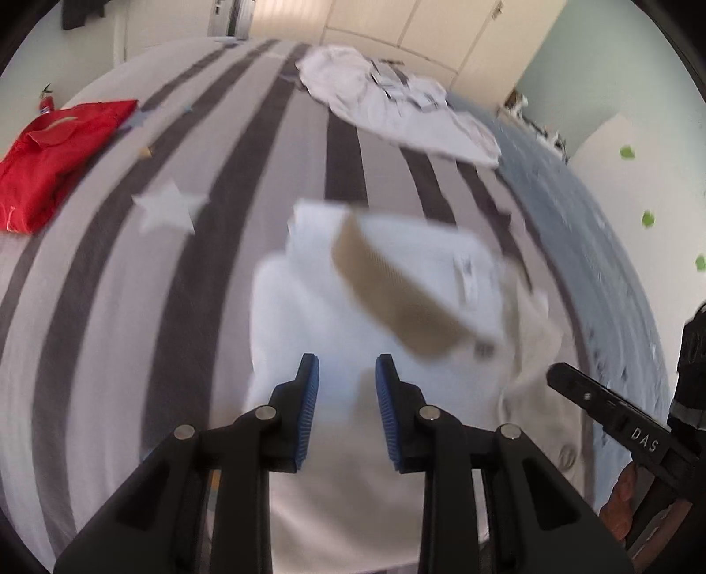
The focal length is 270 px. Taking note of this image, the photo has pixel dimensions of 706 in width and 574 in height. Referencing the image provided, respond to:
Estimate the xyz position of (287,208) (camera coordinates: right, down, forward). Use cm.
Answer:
(-5.1, -7.1, 22.4)

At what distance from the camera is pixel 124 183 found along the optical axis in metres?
0.19

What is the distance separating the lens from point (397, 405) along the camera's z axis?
0.267 ft

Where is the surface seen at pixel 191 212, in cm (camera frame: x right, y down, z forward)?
(-13.0, -6.5, 19.4)

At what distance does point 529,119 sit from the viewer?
3.614 ft

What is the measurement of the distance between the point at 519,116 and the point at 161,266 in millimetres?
1784

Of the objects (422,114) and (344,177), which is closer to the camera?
(344,177)

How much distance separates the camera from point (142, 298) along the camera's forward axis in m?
0.15

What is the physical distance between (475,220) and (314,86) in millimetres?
326

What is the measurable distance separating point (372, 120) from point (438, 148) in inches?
4.41

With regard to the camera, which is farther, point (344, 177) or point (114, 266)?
point (344, 177)

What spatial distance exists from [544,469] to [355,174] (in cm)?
29.3

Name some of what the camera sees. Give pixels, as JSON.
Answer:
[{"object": "striped bedspread", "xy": [132, 266]}, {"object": "blurred white garment", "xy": [309, 299]}]

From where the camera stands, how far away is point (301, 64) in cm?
36.2

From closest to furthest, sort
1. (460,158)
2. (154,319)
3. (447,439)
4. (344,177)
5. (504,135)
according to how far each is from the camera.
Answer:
(447,439) < (154,319) < (344,177) < (460,158) < (504,135)

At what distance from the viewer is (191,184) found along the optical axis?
20.9cm

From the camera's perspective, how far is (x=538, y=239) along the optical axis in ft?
1.15

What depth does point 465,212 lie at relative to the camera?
1.008 feet
